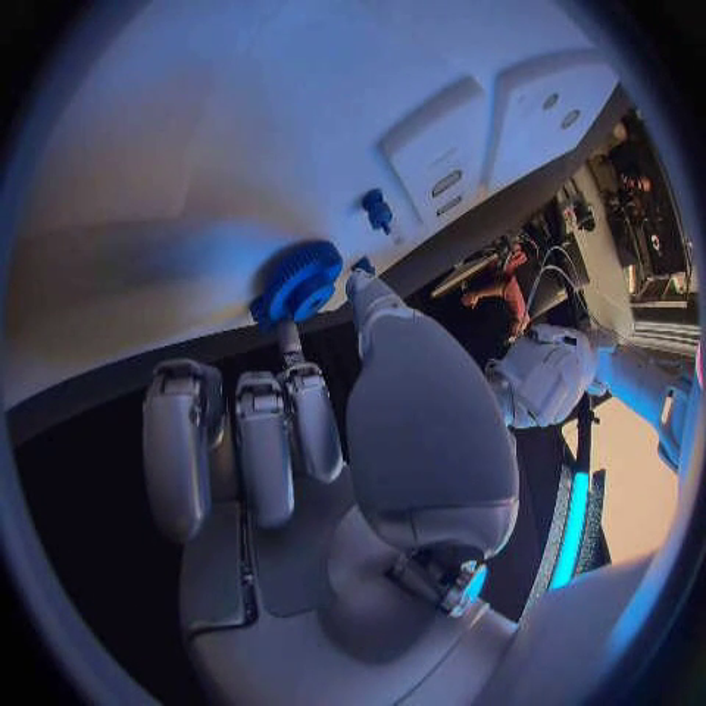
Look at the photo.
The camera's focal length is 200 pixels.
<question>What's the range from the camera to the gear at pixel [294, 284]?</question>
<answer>0.121 m</answer>
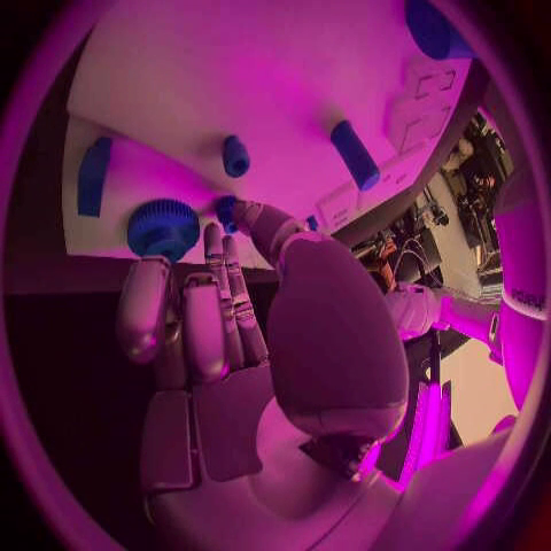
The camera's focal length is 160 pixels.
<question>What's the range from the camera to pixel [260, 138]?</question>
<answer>0.074 m</answer>
